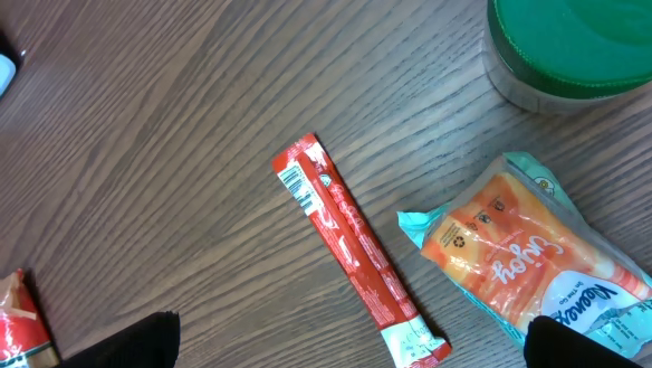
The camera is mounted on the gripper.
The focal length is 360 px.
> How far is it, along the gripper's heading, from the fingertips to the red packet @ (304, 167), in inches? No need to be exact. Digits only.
5
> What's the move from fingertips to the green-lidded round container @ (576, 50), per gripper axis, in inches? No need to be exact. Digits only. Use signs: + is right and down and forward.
(3, -3, 2)
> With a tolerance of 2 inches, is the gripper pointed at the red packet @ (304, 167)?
yes
